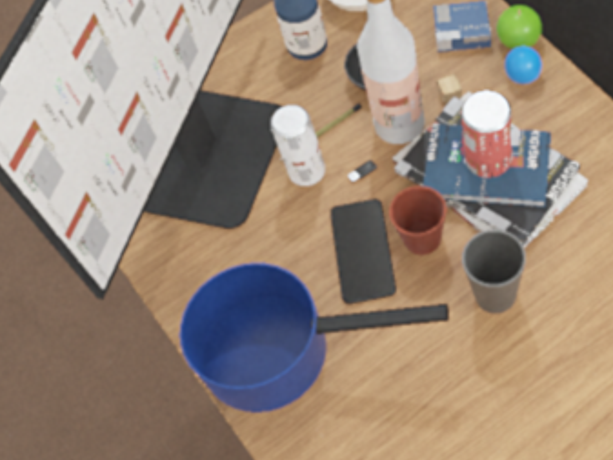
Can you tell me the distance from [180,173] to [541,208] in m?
0.529

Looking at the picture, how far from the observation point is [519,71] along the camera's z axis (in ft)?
4.856

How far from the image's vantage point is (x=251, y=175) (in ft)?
4.964

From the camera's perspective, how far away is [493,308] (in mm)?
1326

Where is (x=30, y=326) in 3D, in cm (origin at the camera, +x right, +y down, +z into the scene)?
(-59.6, 20.9, 238.8)

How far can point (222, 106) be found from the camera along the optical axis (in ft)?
5.196

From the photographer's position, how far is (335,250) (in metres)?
1.431

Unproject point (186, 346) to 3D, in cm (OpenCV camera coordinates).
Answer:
(-14.6, 14.4, 132.1)

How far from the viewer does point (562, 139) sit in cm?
146.0

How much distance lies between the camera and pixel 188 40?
4.535 ft

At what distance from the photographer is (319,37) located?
1581 millimetres

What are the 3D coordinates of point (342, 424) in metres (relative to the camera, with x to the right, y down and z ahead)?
(0.048, 0.248, 1.316)

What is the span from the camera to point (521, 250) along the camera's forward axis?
50.01 inches
